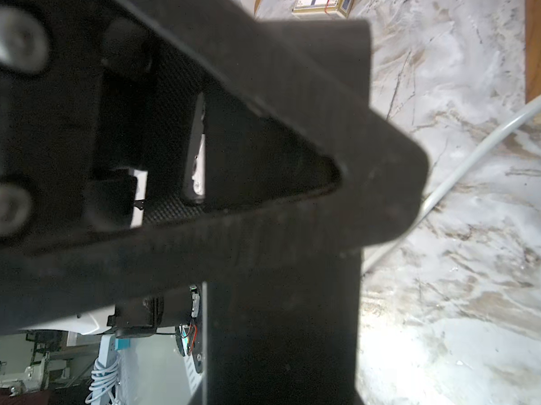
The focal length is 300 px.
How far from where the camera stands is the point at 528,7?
0.18 meters

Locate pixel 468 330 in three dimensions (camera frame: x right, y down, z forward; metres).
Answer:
(0.136, 0.082, 0.203)

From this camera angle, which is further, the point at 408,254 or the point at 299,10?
the point at 299,10

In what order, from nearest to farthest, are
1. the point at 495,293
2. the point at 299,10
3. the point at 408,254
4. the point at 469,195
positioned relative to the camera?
the point at 495,293 < the point at 469,195 < the point at 408,254 < the point at 299,10

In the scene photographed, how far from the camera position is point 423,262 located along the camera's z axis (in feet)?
0.77

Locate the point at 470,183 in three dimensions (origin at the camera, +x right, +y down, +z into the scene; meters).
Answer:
(0.144, -0.013, 0.215)

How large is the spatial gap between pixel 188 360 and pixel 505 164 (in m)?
0.52

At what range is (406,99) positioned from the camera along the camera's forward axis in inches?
10.38

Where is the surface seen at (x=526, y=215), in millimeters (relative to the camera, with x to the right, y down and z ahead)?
(161, 7, 187)

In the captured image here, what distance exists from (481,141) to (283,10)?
34.1 cm

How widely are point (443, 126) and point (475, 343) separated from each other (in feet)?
0.49

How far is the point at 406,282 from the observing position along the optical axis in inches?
9.50

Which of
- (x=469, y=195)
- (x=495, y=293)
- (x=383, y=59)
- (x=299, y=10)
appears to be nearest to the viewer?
(x=495, y=293)

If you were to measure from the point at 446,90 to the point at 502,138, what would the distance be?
71 mm

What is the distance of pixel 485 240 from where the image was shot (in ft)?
0.67

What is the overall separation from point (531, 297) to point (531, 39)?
0.14 metres

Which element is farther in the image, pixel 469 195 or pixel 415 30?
pixel 415 30

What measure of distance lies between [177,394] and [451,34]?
61.6 centimetres

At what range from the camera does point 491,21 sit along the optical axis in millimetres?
218

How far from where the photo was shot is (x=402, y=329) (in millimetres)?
238

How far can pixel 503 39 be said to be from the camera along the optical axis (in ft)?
0.69

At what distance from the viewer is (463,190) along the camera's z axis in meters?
0.22

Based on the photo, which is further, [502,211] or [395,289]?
[395,289]
